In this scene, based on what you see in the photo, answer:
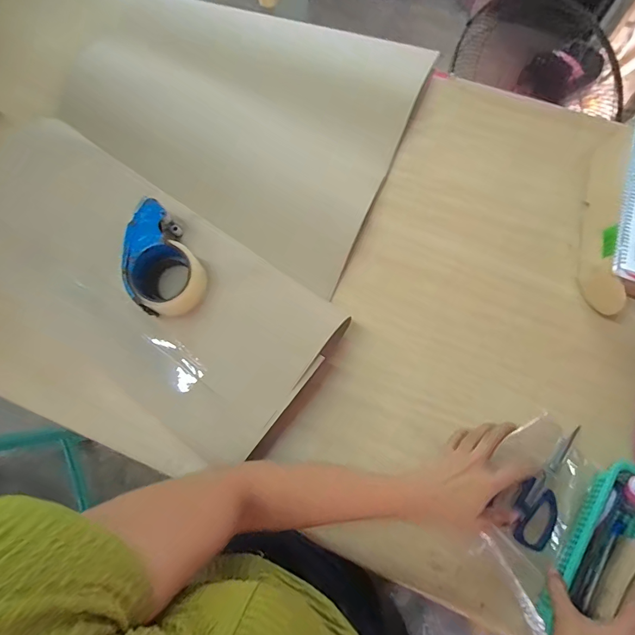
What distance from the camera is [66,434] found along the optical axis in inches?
53.00

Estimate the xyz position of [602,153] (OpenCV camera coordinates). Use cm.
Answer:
(50.6, -29.2, 69.6)

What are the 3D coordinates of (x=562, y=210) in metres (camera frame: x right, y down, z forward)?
(0.433, -0.189, 0.691)

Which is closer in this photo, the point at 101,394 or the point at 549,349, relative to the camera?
the point at 549,349

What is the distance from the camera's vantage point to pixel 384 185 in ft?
2.334

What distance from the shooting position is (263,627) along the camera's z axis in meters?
0.228

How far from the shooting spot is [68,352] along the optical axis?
140.9 cm

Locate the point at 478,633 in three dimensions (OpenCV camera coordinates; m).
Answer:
(0.220, 0.433, 0.537)

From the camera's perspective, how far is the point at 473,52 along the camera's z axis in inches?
40.72

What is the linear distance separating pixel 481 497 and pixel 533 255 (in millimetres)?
411

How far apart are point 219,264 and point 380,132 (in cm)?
38.6

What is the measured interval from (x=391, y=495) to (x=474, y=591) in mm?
206

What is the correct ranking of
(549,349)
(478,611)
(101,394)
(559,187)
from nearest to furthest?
(478,611)
(549,349)
(559,187)
(101,394)

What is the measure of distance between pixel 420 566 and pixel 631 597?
232mm

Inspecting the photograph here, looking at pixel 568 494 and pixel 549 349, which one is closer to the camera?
pixel 568 494

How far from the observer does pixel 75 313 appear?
1.384 m

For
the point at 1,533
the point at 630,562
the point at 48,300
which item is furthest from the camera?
the point at 48,300

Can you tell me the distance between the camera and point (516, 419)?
1.887 feet

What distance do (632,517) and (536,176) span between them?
563 millimetres

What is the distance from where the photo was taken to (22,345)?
1.251 meters

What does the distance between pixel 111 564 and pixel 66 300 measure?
1.343 metres

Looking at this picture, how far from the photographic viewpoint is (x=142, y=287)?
0.574 metres

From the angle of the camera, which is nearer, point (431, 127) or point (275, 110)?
point (275, 110)
